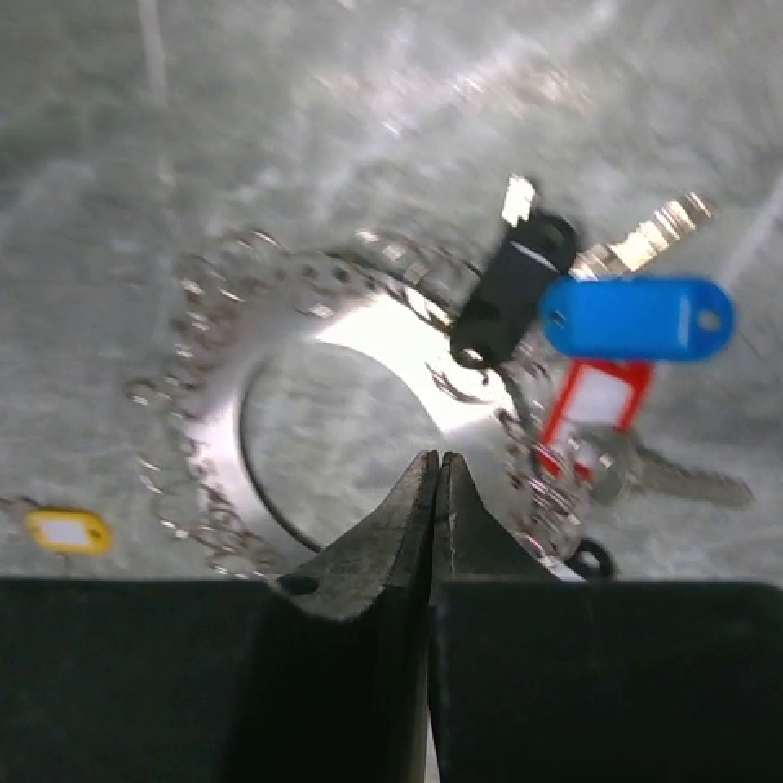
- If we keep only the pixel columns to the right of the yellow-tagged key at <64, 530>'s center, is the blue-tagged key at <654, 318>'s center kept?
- yes
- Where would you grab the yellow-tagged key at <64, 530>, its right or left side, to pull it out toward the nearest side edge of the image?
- left
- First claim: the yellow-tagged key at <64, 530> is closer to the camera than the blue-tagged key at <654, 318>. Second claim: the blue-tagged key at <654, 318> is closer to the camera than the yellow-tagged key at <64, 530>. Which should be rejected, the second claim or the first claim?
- the first claim
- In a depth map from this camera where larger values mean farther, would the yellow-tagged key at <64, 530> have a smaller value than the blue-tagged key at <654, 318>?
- no
